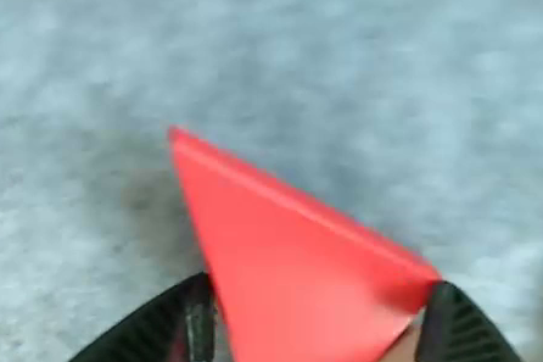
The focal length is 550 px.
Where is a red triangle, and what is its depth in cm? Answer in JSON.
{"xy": [317, 294], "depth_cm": 10.8}
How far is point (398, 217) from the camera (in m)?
0.120
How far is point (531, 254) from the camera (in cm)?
12.4
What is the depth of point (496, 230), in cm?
12.1
